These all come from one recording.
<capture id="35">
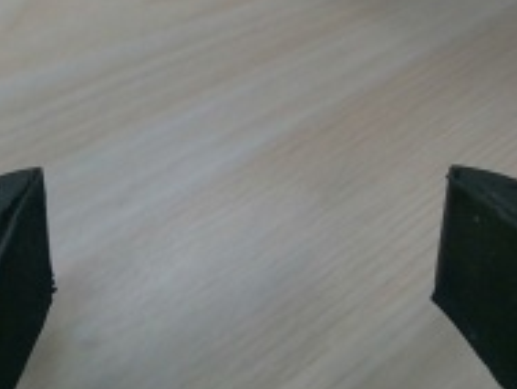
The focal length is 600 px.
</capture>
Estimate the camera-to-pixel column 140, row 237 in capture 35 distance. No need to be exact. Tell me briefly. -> Approximately 0.12 meters.
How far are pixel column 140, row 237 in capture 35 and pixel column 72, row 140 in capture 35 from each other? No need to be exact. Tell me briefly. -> Around 0.03 meters.
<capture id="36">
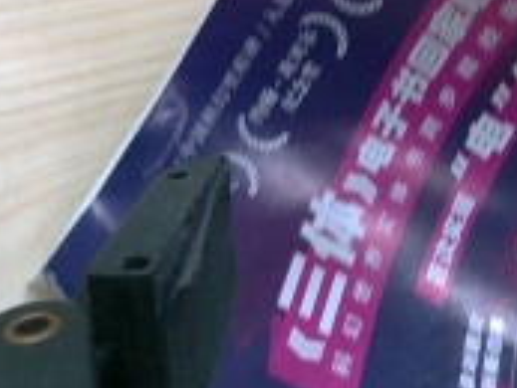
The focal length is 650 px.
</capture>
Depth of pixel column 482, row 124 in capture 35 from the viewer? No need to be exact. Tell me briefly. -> The depth is 0.16 meters.
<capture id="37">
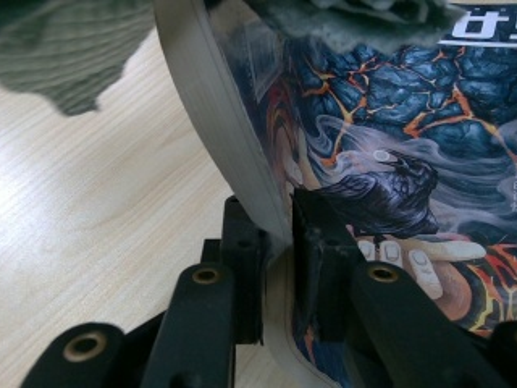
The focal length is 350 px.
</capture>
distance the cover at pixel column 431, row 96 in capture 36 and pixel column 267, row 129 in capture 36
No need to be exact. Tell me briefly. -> Roughly 0.05 meters in a straight line.
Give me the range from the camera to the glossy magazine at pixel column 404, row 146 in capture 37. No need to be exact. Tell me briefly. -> It's roughly 0.17 meters from the lens.
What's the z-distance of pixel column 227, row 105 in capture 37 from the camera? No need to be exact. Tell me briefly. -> I'd estimate 0.07 meters.
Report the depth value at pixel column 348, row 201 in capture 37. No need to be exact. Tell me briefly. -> Close to 0.14 meters.
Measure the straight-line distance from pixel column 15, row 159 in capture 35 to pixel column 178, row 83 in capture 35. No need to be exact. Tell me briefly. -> That's roughly 0.04 meters.
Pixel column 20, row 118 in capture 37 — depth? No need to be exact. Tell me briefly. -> Roughly 0.24 meters from the viewpoint.
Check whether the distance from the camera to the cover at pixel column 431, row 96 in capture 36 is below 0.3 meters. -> yes
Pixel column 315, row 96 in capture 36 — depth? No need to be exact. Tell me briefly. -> The camera is 0.18 meters from pixel column 315, row 96 in capture 36.
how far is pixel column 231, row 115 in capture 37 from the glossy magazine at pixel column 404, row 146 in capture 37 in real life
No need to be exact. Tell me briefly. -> ~0.12 meters
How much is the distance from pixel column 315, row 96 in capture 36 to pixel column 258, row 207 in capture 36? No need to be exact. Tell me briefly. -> Approximately 0.03 meters.
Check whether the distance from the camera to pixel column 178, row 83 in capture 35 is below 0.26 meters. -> yes
